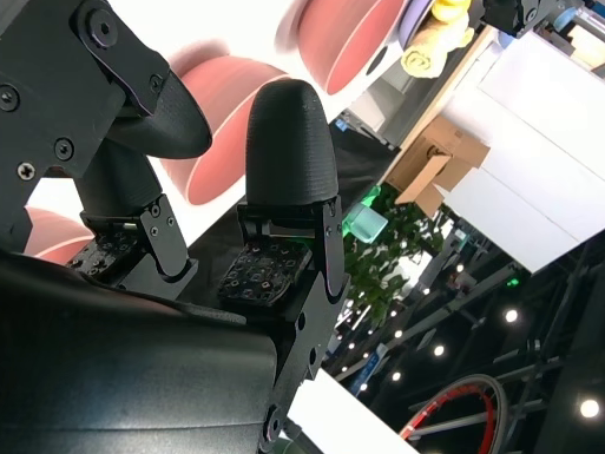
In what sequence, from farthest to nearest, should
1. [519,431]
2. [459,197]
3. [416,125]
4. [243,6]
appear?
[519,431] > [459,197] > [416,125] > [243,6]

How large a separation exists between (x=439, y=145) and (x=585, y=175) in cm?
70.1

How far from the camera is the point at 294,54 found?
46.1 centimetres

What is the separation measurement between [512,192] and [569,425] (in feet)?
6.212

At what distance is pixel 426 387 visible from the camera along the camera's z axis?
5.134 m

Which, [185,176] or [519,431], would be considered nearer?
[185,176]

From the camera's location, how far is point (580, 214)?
2411 millimetres

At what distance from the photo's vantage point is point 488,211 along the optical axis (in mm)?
2721

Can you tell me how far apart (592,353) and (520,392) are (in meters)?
0.642

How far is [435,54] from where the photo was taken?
2.343 feet

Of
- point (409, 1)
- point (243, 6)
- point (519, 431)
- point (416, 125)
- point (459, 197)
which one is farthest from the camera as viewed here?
point (519, 431)

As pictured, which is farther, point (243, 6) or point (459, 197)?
point (459, 197)

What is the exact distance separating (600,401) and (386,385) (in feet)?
7.770

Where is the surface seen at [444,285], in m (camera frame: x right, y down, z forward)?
(1.516, 0.632, 5.059)

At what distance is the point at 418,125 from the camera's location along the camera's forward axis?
220.7 cm

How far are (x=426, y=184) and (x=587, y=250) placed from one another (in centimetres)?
263.8

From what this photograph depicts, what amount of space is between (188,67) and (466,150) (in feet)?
7.668

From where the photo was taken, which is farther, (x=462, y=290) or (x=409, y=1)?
(x=462, y=290)

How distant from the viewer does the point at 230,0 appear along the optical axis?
302mm

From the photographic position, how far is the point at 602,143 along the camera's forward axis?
2134 mm

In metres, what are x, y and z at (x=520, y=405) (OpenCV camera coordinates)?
(1.743, 1.425, 3.775)

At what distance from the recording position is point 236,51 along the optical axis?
356mm

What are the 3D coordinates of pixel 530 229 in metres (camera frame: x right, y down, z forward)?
(1.275, 0.012, 2.637)
